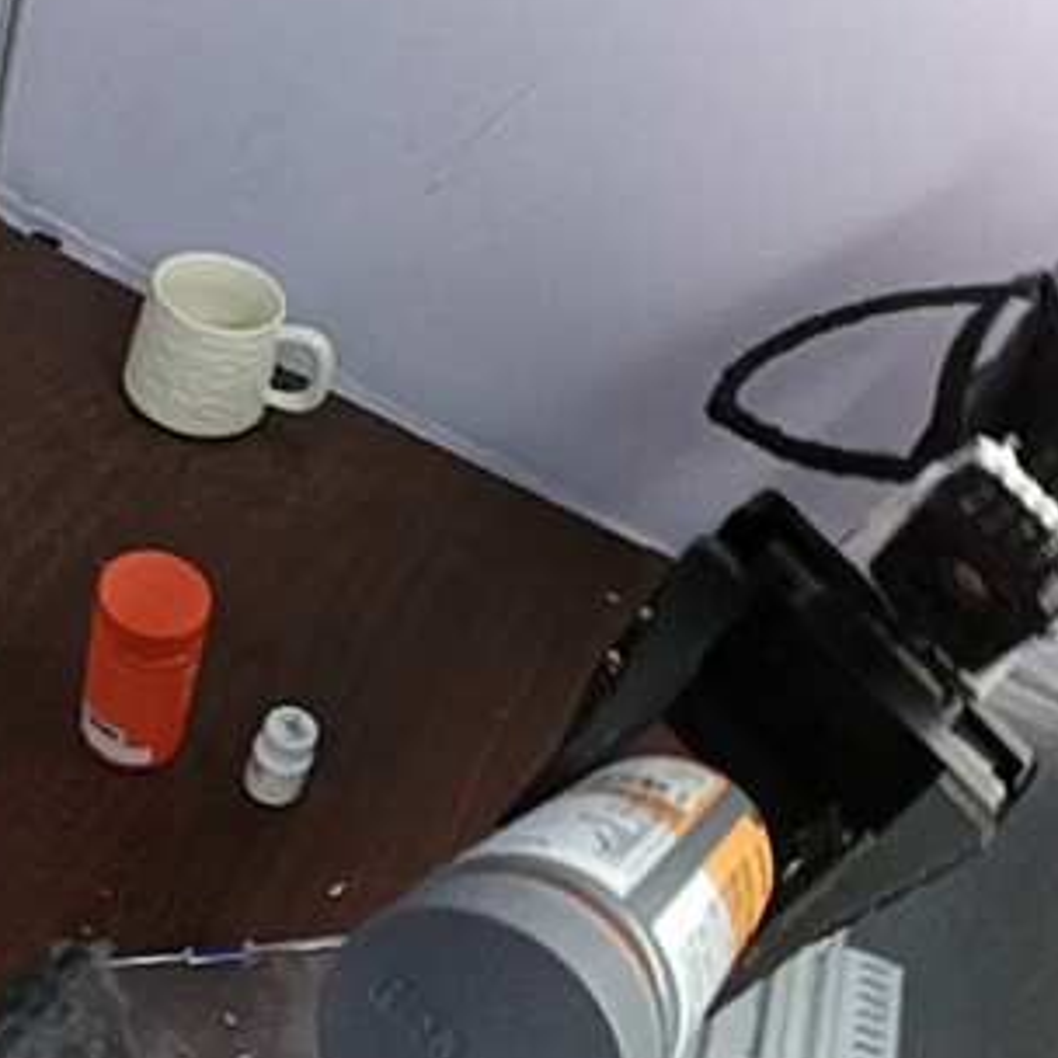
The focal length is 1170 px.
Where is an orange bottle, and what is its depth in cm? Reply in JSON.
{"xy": [151, 617], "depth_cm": 48.0}
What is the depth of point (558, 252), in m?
0.82
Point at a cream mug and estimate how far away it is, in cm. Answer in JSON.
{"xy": [210, 335], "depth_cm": 69.3}
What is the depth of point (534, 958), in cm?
15.1
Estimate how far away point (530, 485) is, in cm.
90.7
